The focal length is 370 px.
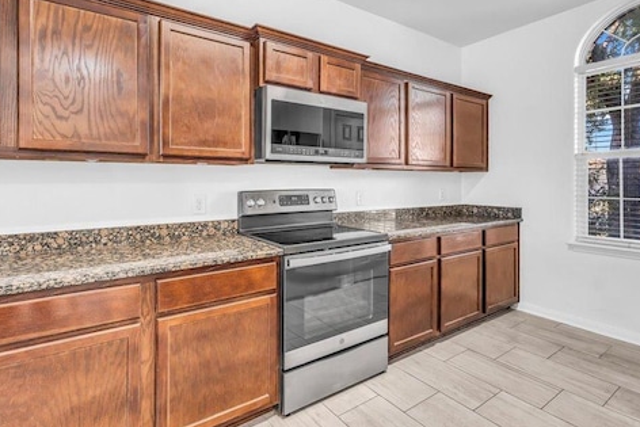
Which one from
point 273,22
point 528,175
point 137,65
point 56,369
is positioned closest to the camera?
point 56,369

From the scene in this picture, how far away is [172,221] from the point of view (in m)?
2.39

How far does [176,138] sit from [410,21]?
8.62ft

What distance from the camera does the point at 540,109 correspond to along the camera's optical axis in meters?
3.48

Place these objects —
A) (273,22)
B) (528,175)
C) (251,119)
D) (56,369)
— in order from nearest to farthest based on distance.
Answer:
(56,369) → (251,119) → (273,22) → (528,175)

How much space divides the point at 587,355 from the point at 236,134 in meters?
3.03

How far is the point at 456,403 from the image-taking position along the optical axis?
2313 mm

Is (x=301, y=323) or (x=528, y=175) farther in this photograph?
(x=528, y=175)

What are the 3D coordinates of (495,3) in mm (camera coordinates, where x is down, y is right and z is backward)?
(-1842, 1539, -3064)

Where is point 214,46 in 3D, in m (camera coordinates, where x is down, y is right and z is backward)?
(-0.99, -0.62, -2.16)

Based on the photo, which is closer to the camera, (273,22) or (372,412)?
(372,412)

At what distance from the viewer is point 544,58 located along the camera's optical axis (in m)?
3.41

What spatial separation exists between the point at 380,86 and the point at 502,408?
7.81 feet

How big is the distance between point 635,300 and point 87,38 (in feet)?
13.7

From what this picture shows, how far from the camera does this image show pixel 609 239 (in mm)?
3175

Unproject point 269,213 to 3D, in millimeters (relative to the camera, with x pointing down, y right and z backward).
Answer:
(-10, -357, -2691)

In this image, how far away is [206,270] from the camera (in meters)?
1.89

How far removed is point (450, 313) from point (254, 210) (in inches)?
72.1

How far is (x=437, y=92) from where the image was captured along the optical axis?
3.37 metres

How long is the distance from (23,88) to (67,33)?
1.07 ft

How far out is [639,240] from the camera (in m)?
3.02

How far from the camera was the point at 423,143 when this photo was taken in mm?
3320

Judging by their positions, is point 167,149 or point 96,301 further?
point 167,149
